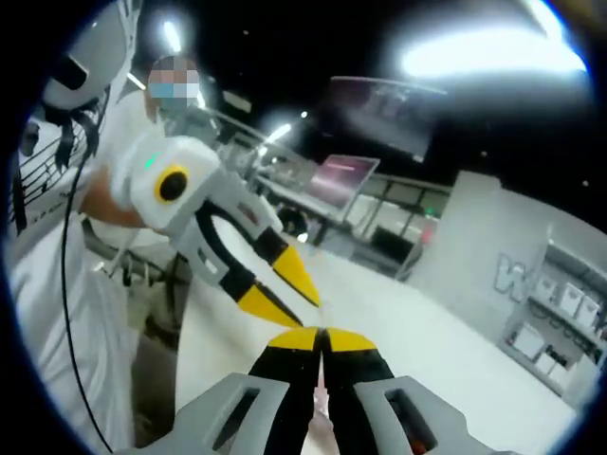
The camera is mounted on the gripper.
### Would you say the white bench at (418, 351) sits under 0.14 meters away from the camera? (yes/no)
no

### Depth estimate for pixel (393, 215), please.
4.09 meters

### Identify the one closer to the camera: pixel (308, 155) or pixel (280, 341).
pixel (280, 341)

### the depth at pixel (305, 291)?
0.14 meters

### Report the depth value at pixel (464, 275).
2.18 meters

### Distance of pixel (375, 87) from the lens?
0.67 meters

### Say how far pixel (375, 87) is from pixel (337, 248).
2.04 meters

### I'd like the distance from the camera to pixel (337, 248).
2.54 meters

